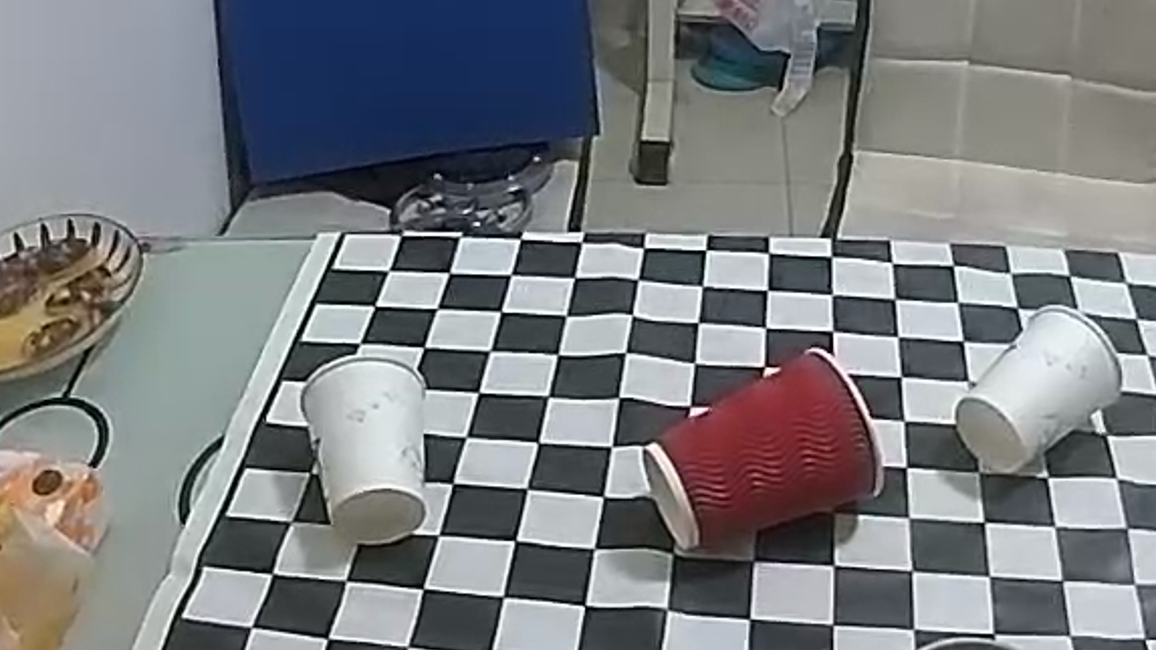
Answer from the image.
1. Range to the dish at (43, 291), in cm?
85.6
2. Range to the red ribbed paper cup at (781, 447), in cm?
63.9
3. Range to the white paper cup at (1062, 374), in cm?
67.4
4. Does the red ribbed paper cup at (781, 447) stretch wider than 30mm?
Yes
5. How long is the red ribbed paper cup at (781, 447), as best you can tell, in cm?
11.9
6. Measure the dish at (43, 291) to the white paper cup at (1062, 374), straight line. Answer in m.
0.700
